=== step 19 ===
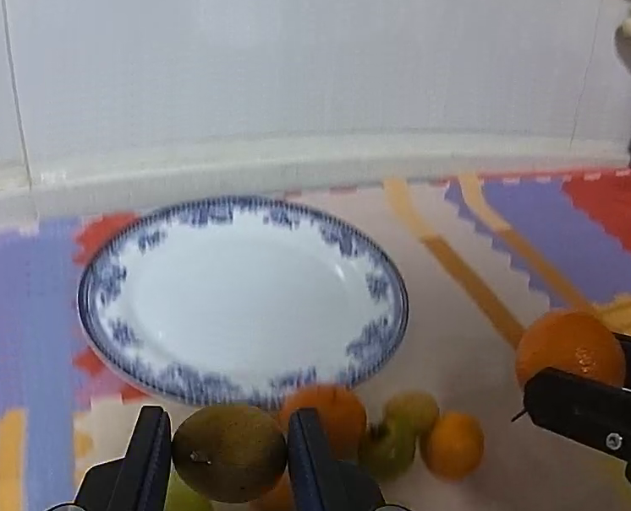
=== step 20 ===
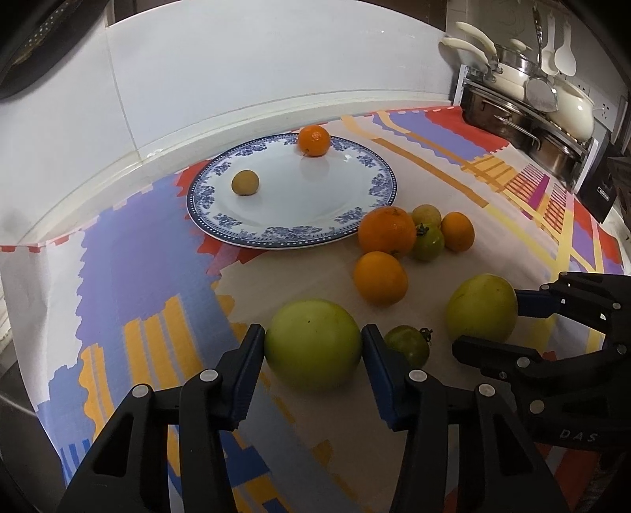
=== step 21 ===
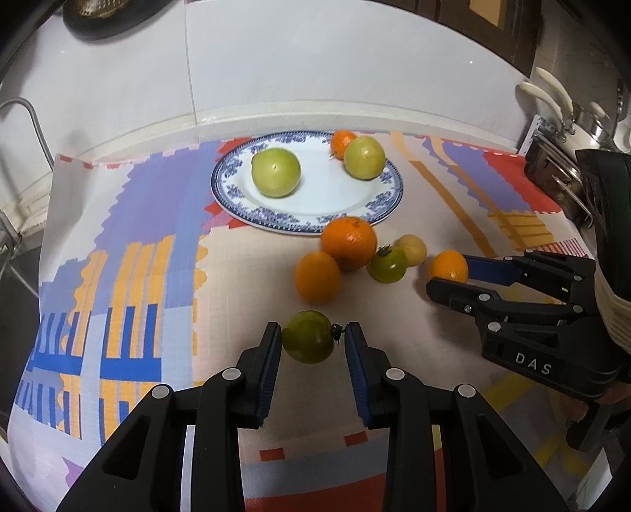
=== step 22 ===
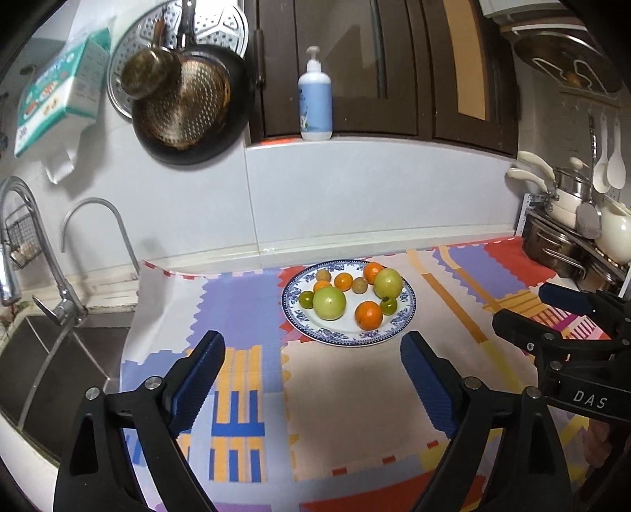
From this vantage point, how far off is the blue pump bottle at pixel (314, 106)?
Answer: about 355 millimeters
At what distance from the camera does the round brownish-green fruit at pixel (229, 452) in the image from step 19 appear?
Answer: about 107 millimeters
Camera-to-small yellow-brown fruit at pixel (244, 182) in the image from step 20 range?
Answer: about 221 millimeters
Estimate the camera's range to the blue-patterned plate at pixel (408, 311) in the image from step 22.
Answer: about 352 millimeters
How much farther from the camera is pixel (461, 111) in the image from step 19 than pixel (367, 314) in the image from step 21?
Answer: 329 millimeters
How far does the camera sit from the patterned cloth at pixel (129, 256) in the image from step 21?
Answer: about 189 millimeters
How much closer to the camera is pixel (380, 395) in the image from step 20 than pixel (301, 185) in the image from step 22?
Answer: 345 millimeters
